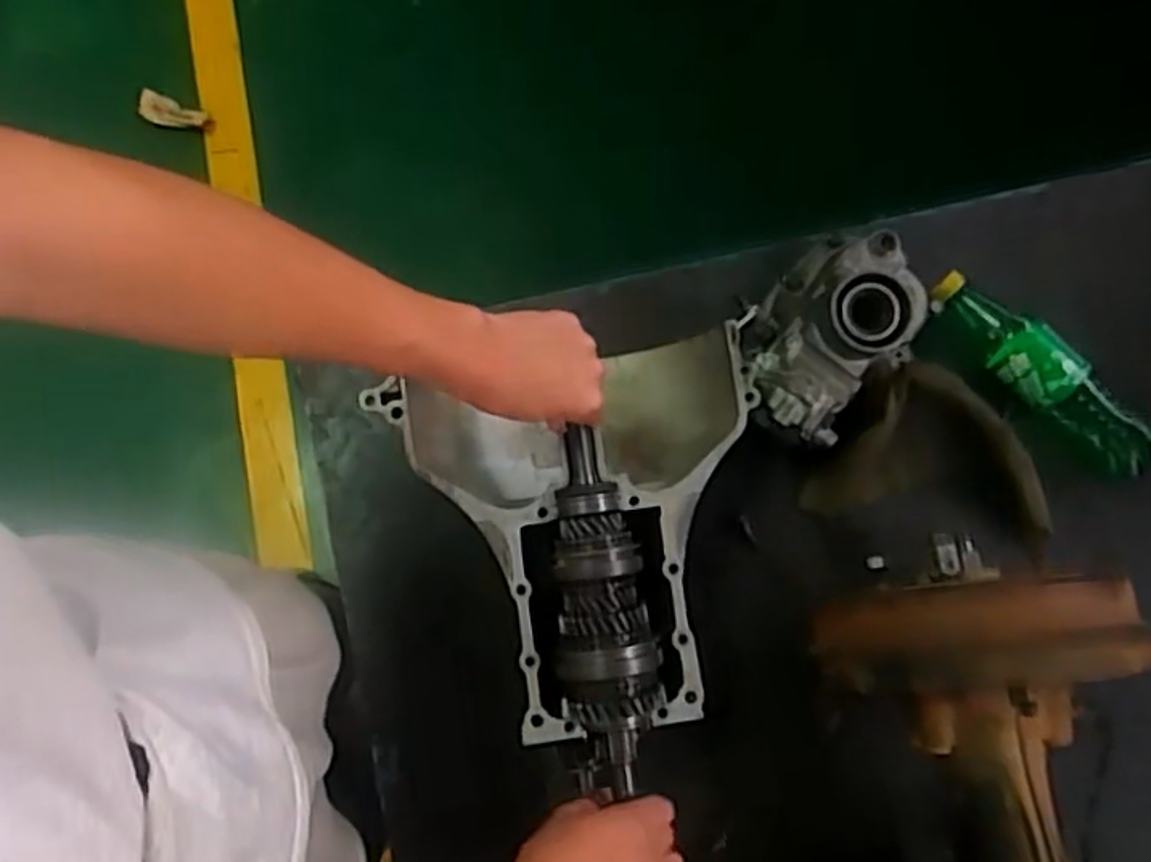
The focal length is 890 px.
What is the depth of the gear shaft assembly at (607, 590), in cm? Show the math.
Endpoints: (590, 425), (600, 787)
Actual size ≈ 27.0 cm
Size in the image = √((600 − 590)² + (787 − 425)²) = 362 px
Depth = focal length × actual size / size in the image = 890 × 27.0 / 362 = 66.4 cm
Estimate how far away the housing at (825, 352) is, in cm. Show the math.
Endpoints: (900, 241), (759, 423)
Actual size ≈ 19.5 cm
Size in the image = √((900 − 759)² + (423 − 241)²) = 230 px
Depth = focal length × actual size / size in the image = 890 × 19.5 / 230 = 75.5 cm
